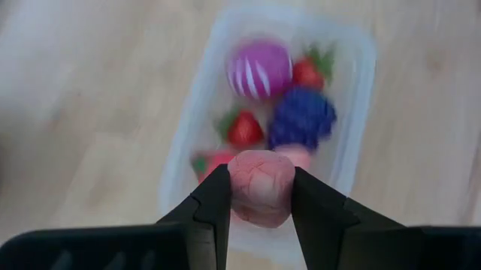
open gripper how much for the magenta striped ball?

roughly 5.0cm

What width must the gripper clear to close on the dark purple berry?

roughly 4.8cm

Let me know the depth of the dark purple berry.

roughly 17.6cm

